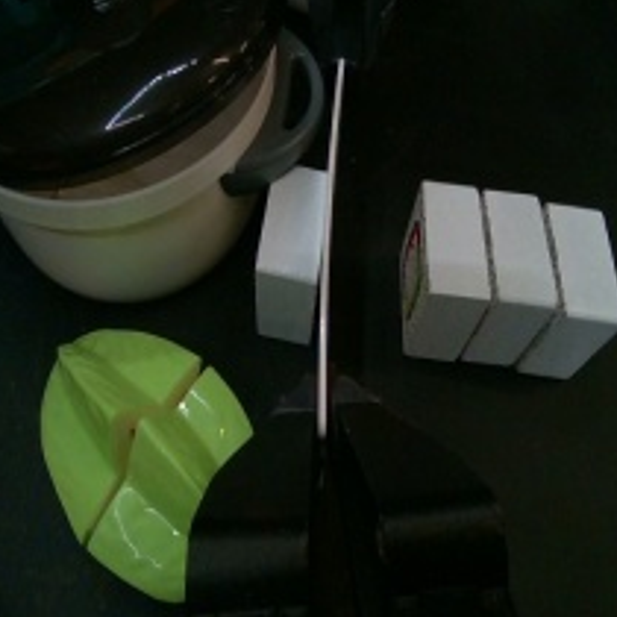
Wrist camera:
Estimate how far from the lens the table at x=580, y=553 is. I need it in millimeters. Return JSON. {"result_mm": 164}
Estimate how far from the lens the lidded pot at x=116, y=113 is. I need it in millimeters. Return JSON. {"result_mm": 126}
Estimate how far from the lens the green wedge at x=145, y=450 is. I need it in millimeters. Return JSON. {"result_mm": 123}
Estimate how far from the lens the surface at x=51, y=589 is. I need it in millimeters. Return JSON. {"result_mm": 151}
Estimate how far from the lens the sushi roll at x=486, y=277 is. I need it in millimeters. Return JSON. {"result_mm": 155}
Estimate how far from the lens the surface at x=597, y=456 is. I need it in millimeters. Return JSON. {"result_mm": 179}
